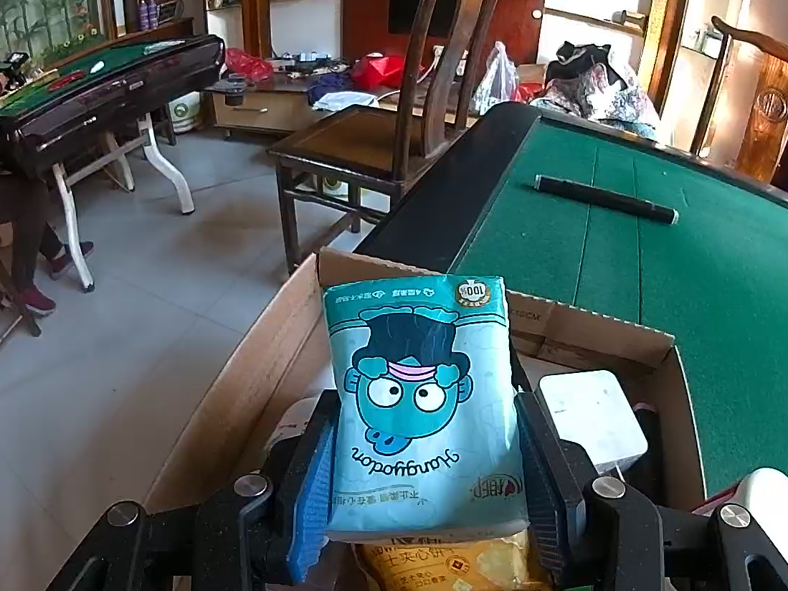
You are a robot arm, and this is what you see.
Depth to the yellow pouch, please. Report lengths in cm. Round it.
12 cm.
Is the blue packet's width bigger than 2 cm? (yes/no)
Yes.
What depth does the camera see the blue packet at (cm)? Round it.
10 cm.
